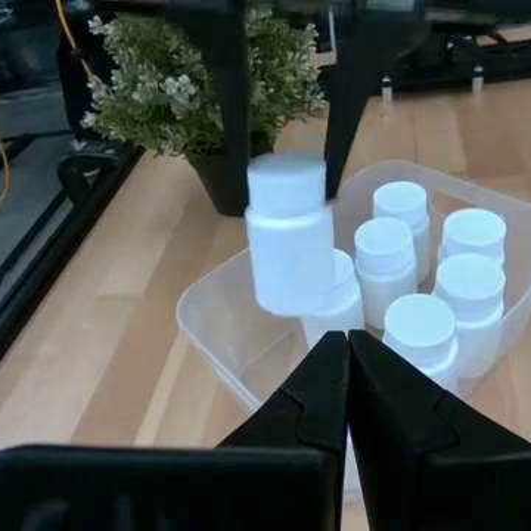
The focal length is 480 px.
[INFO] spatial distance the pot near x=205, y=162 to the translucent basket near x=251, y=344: 7 inches.
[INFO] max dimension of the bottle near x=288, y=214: 3 inches.
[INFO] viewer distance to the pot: 16 inches.
